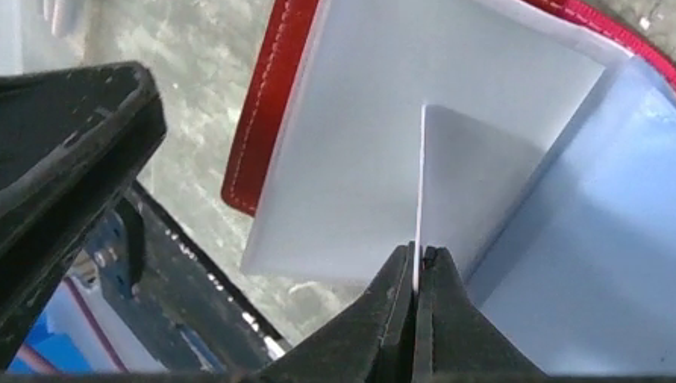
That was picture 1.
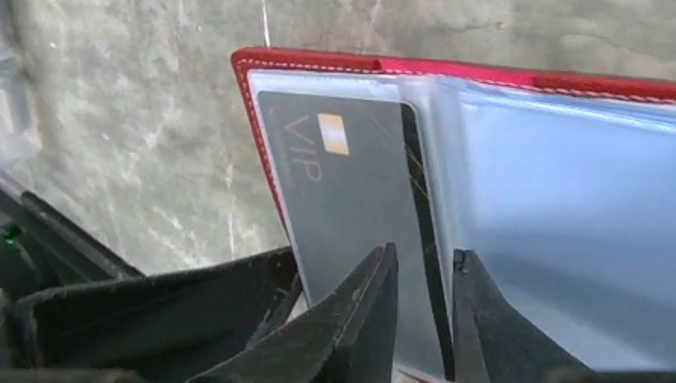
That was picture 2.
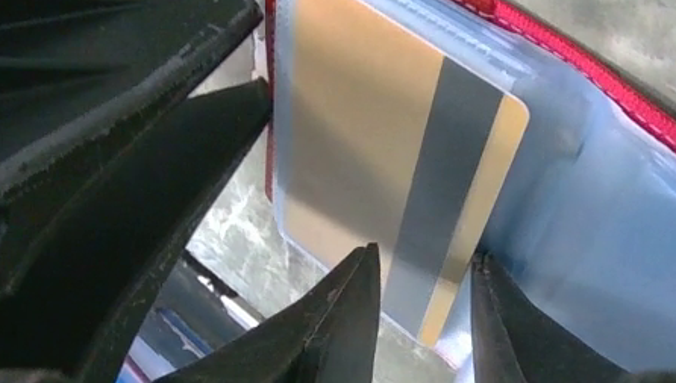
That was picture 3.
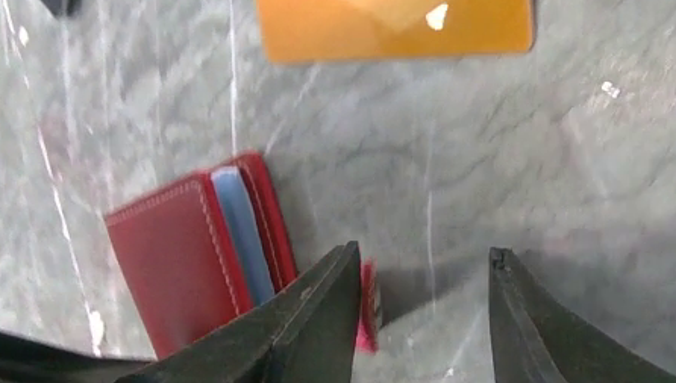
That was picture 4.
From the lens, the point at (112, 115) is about 0.260 m away.
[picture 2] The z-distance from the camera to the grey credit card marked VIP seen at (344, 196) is 0.181 m.
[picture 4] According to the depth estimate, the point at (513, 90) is 0.140 m from the camera.
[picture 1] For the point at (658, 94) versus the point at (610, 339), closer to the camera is the point at (658, 94).
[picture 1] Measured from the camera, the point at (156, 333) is 0.415 m away.
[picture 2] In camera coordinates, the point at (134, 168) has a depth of 0.304 m.
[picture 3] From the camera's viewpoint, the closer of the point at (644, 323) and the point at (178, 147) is the point at (644, 323).
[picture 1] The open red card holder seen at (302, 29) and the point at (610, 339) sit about 0.104 m from each other.
